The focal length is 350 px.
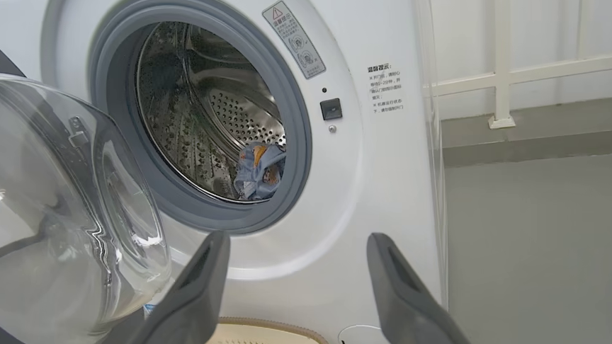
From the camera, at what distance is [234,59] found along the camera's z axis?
0.67 m

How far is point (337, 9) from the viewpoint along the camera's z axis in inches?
12.30

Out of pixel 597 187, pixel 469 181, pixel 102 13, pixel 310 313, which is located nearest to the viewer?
pixel 102 13

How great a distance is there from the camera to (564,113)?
99.2 centimetres

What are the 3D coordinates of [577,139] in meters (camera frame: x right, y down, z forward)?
(0.701, -0.083, 0.912)

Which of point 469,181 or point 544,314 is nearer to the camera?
point 544,314

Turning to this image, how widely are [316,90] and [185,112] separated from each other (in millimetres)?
453

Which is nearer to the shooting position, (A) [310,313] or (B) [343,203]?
(B) [343,203]

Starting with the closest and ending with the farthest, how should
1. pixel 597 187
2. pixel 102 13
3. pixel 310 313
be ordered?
1. pixel 102 13
2. pixel 310 313
3. pixel 597 187

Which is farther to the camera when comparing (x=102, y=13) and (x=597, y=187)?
(x=597, y=187)

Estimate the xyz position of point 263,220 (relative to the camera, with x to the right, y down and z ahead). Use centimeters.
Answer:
(-5.9, 6.8, 47.9)

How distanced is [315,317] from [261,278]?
0.328 feet

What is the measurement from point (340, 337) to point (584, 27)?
3.128ft

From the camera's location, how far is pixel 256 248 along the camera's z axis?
1.682ft

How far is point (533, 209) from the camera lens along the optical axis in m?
0.82

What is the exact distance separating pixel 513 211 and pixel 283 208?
63.9 centimetres

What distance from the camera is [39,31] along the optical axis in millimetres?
416

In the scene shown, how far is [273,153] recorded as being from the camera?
0.52 m

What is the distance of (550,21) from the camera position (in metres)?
0.90

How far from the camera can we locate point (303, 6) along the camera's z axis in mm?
331

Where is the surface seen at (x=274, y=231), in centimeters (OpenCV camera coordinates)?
(-4.4, 8.4, 48.7)

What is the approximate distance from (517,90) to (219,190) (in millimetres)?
912

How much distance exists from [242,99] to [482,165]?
2.354 feet
